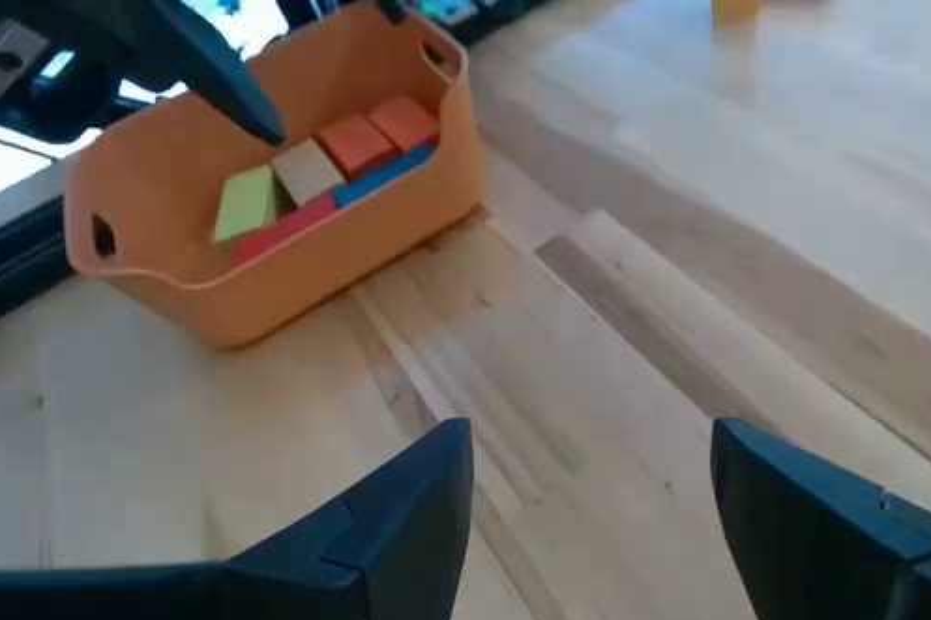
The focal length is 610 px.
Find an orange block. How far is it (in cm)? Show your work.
Location: (362, 150)
Edge pixels: (335, 159), (377, 131)
Apparent size = sqrt((377 - 335)**2 + (159 - 131)**2) = 50 px
Real size ~ 3.0 cm
Distance from the camera = focal length * real size / apparent size = 610 * 3.0 / 50 = 36.6 cm
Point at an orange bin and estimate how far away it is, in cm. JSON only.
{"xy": [152, 169], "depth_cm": 35.2}
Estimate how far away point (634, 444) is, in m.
0.242
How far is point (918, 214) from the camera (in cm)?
27.7
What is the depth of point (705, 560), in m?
0.210
